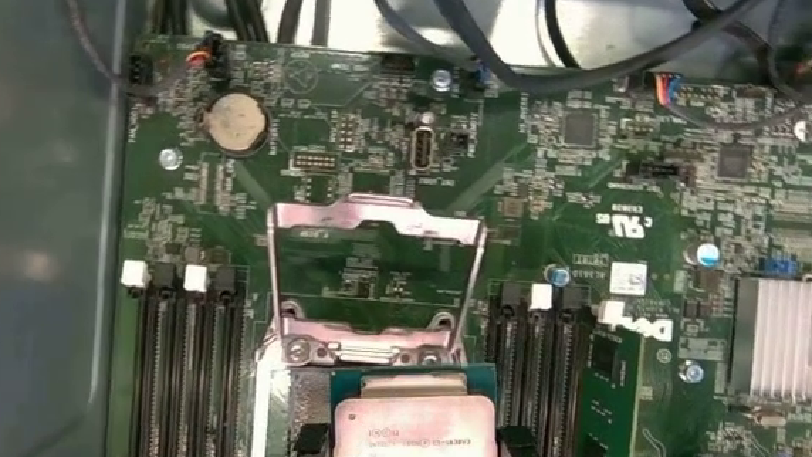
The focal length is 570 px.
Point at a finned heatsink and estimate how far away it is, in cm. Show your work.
Pixel: (787, 348)
Endpoints: (785, 399), (792, 281)
Apparent size = √((792 − 785)² + (399 − 281)²) = 118 px
Physical size ≈ 4.2 cm
Depth = focal length × physical size / apparent size = 570 × 4.2 / 118 = 20.3 cm
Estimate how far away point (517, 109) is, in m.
0.203
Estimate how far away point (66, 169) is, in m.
0.168
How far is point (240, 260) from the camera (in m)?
0.202
